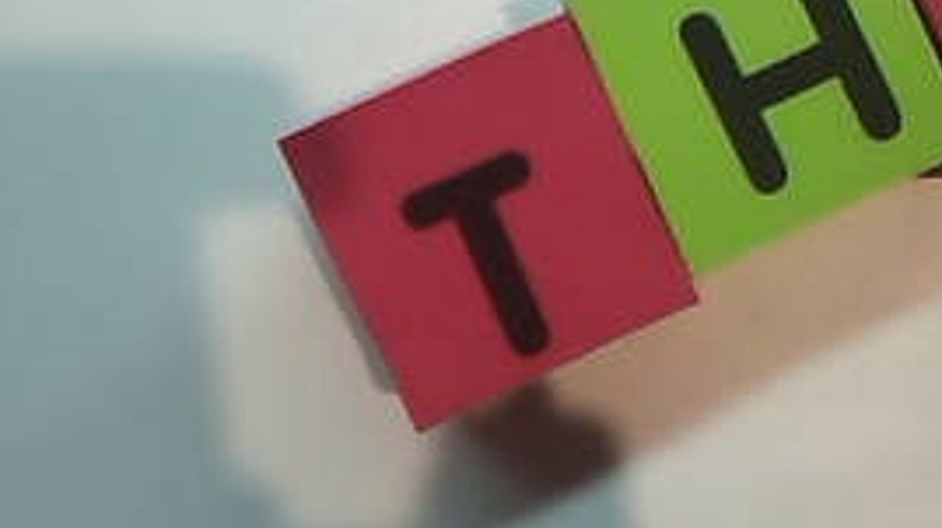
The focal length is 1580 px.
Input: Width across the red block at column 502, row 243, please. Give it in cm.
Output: 4.8 centimetres.
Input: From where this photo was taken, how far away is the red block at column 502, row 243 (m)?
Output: 0.248 metres.
